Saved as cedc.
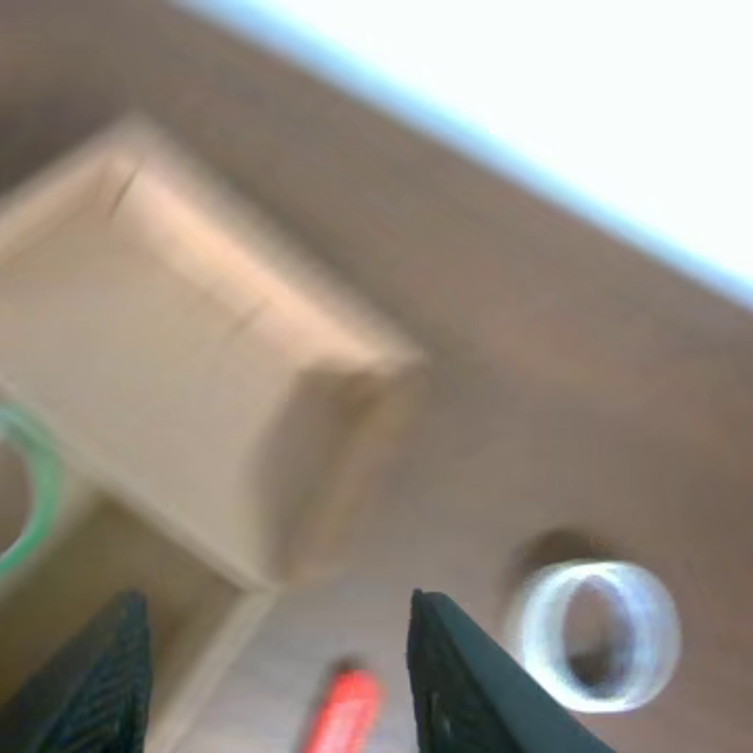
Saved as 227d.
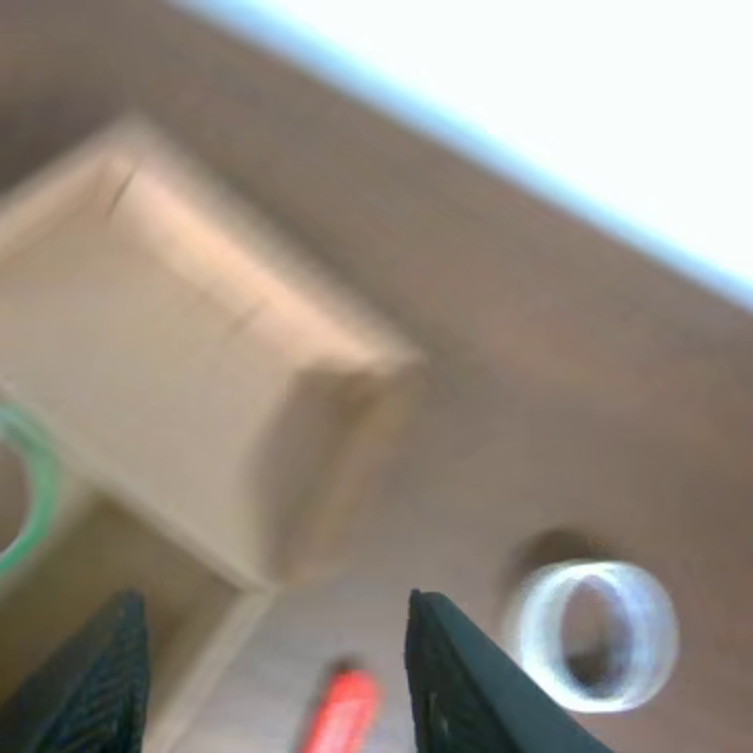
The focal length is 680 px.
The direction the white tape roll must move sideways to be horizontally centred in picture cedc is left.
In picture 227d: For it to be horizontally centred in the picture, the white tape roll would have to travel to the left.
